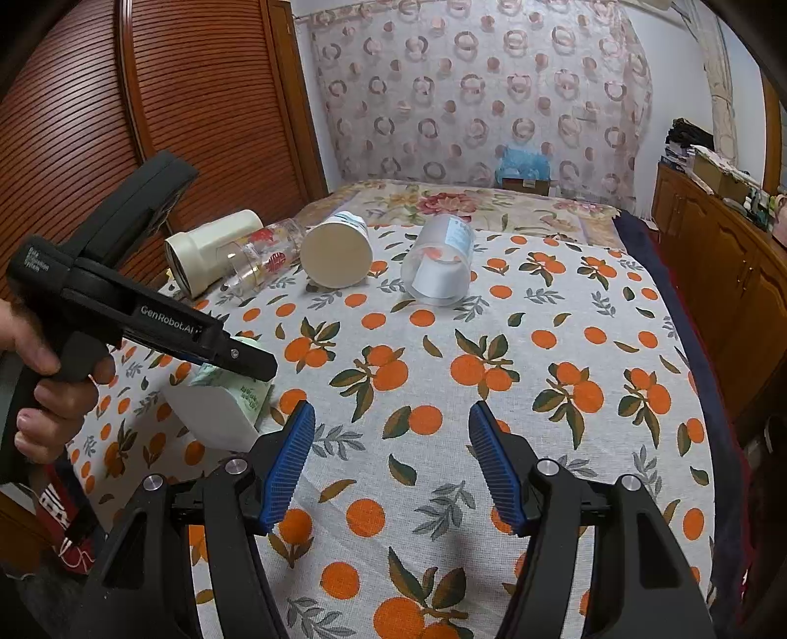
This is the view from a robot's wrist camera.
<question>Should the frosted plastic cup at column 436, row 269 go down or up in the frame in order to reach the orange-print cloth at column 392, row 540? Format: JSON</question>
<answer>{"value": "down"}</answer>
<question>Is the orange-print cloth at column 392, row 540 farther from the camera than the paper cup at column 337, row 249? Answer farther if so, closer if not. Format: JSON</question>
<answer>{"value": "closer"}</answer>
<question>Check this for me: is the frosted plastic cup at column 436, row 269 wider than 40mm? Format: JSON</question>
<answer>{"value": true}</answer>
<question>depth check: moving the frosted plastic cup at column 436, row 269 to the orange-print cloth at column 392, row 540, does it go closer to the camera or farther from it? Format: JSON</question>
<answer>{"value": "closer"}</answer>
<question>Should the orange-print cloth at column 392, row 540 go down or up in the frame in order to reach the paper cup at column 337, row 249? Format: JSON</question>
<answer>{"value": "up"}</answer>
